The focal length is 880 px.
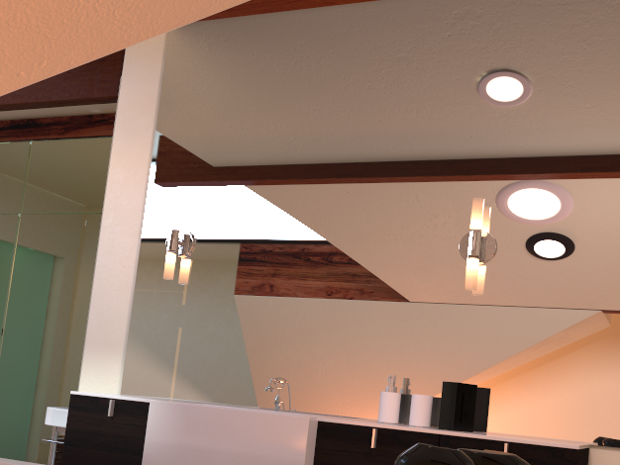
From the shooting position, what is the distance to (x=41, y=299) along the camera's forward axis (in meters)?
5.22

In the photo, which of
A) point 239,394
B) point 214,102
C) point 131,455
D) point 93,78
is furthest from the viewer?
point 93,78

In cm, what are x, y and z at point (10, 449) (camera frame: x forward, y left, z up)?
(507, 180, -130)

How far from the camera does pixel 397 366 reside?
3.23m

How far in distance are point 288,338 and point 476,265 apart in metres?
0.78

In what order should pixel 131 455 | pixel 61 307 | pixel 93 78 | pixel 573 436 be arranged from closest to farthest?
pixel 573 436 → pixel 131 455 → pixel 93 78 → pixel 61 307

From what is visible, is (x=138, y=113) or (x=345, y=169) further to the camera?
(x=138, y=113)

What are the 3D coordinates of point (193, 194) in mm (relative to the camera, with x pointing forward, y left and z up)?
(3739, 495, 162)

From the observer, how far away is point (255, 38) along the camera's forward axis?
3837 mm

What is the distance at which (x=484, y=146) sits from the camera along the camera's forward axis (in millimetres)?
3326

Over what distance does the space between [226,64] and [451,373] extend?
1656 millimetres

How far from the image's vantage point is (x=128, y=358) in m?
3.67

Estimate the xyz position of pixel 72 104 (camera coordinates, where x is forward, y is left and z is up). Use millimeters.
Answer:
(4235, 1143, 618)

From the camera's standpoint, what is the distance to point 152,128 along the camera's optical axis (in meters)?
3.93

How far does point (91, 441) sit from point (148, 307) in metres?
0.68

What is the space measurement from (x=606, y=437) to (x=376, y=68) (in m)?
1.64

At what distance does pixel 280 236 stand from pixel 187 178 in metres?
0.53

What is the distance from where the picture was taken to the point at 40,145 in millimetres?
5513

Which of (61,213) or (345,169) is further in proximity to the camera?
(61,213)

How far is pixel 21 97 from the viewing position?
429 cm

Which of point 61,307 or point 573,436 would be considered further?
point 61,307

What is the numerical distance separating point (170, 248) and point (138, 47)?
1042 mm

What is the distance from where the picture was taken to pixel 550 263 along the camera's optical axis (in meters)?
3.13
